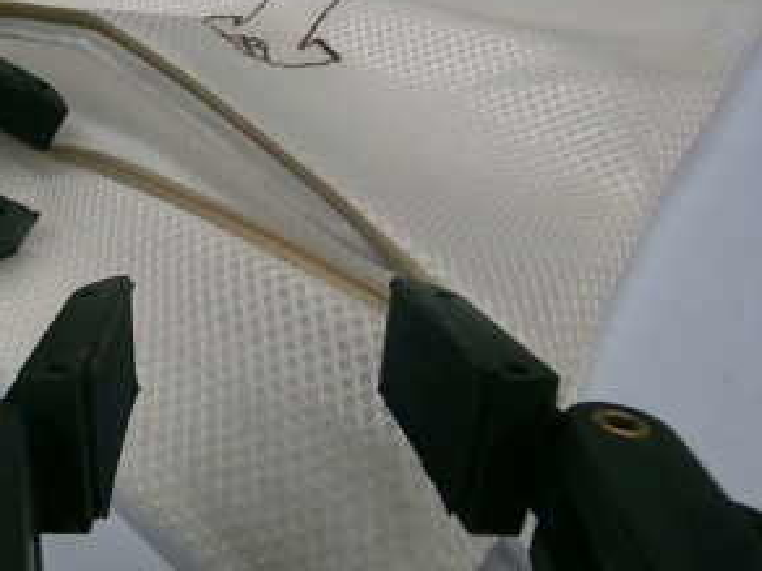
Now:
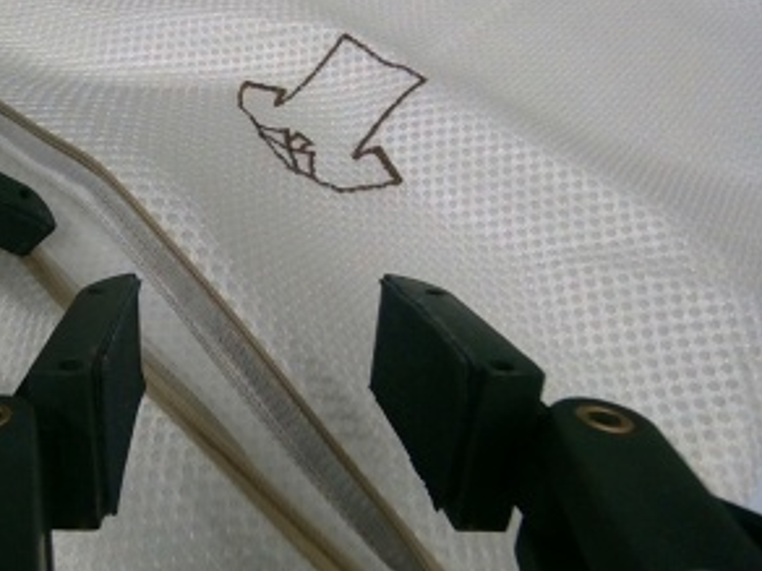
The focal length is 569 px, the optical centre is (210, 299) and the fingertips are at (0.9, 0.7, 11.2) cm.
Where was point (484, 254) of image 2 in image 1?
[414, 96]
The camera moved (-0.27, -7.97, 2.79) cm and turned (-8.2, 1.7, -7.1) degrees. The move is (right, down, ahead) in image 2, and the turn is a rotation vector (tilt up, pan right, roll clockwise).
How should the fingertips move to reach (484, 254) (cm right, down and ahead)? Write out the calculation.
Same point in image 1: (414, 96)
Lens distortion: small
Without the rotation = (414, 96) rotated by (8.2, -1.7, 7.1) degrees = (437, 30)
Disparity in y = 30 - 254 = -224 px
Pixels from centre = 30 - 299 = -269 px
Depth = (focal length · move down - pixels from centre · move ahead) / disparity = (569 · (-7.97) - (-269) · 2.79) / (-224) = (-4534.93 - (-750.51)) / (-224) = -3784.42 / (-224) = 16.9 cm
Right of the camera = (x - centre x) · depth / focal length = (484 - 210) · 16.9 / 569 = 8.1 cm
Down from the camera = (y - centre y) · depth / focal length = (254 - 299) · 16.9 / 569 = -1.3 cm
From the fingertips = (right, down, depth) - fingertips = (8.1, -1.3, 16.9) - (0.9, 0.7, 11.2) = (7.2, -2.0, 5.7) cm
Would closing now pinch that exact spot? no
